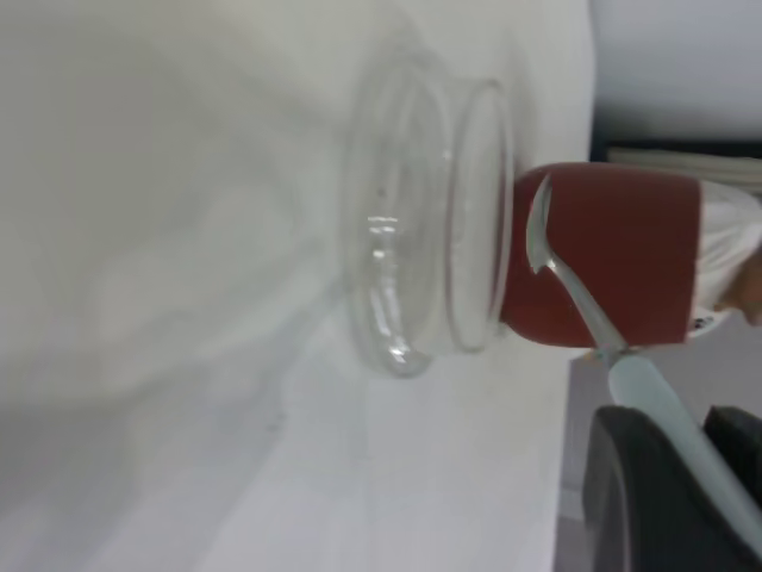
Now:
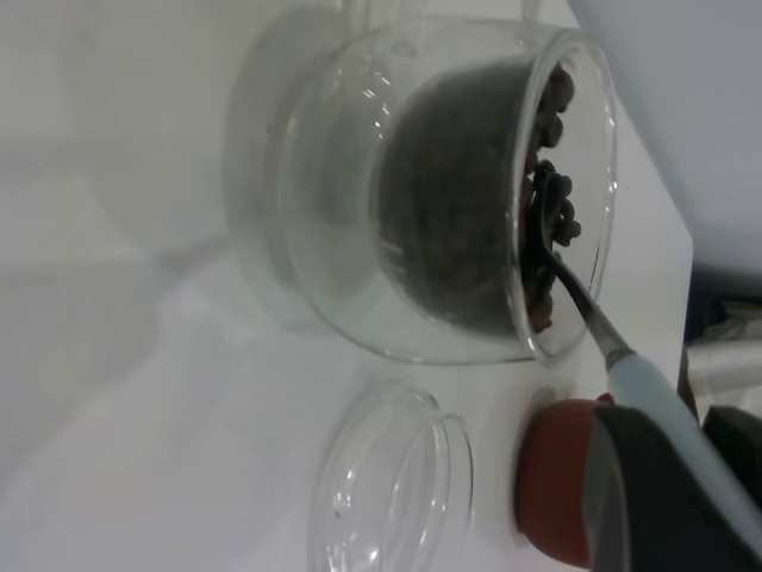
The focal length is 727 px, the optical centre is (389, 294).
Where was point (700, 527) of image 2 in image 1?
on the gripper
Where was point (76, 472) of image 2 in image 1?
out of view
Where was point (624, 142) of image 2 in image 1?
out of view
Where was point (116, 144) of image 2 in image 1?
out of view
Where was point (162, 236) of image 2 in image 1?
out of view
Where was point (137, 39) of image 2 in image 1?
out of view
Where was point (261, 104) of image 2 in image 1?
out of view
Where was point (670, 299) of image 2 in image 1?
[583, 112]
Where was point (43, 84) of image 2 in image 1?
out of view
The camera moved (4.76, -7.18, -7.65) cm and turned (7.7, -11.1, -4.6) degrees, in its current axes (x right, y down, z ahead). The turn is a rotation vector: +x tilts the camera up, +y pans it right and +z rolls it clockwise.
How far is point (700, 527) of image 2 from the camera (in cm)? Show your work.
Same point in image 1: it moves with the camera, so can't triangulate
Depth by eye ≈ 8.6 cm
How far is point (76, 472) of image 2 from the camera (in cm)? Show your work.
Same point in image 1: out of view, so can't triangulate
Depth by eye ≈ 16.8 cm
